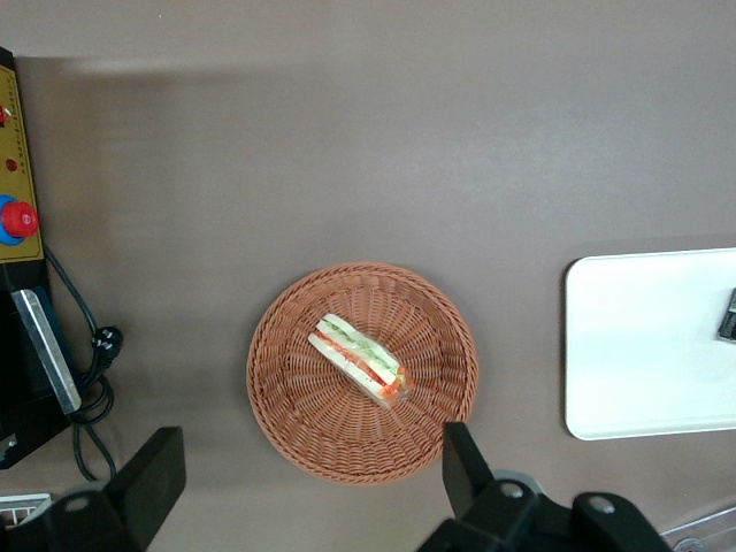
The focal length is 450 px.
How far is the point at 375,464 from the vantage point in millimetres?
597

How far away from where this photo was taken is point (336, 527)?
65.1 cm

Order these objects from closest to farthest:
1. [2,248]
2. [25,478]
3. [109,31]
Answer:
[2,248], [109,31], [25,478]

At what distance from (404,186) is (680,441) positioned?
55.0 centimetres

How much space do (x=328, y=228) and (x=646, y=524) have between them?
0.531 m

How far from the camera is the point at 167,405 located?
62.1 centimetres

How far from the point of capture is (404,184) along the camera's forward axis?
1.949 feet

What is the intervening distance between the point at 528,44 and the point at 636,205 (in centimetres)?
26.1

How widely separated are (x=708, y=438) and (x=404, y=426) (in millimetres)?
455

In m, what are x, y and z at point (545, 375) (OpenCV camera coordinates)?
(0.249, 0.133, 0.634)

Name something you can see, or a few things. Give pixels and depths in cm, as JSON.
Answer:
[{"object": "basket", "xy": [289, 408], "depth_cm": 60.5}]

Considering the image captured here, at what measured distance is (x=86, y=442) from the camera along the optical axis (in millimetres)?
623

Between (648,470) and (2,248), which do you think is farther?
(648,470)

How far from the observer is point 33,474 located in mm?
627

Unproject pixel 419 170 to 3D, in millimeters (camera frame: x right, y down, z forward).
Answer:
(64, -148, 593)

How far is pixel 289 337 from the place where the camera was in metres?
0.600

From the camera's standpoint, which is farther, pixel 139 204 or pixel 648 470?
pixel 648 470

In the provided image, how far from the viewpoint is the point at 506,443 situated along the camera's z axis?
25.36 inches
